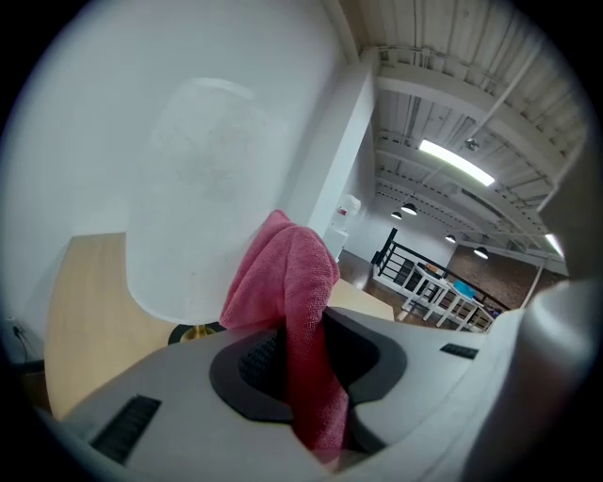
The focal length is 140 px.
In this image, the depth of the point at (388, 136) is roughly two hundred forty-six centimetres.
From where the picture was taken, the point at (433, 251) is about four hundred ten centimetres away.
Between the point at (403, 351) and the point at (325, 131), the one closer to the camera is the point at (403, 351).
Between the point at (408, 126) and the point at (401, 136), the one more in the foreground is the point at (408, 126).
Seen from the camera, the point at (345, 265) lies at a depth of three hundred forty-five centimetres.
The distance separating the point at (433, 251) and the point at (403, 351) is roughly six hundred twenty-six centimetres.
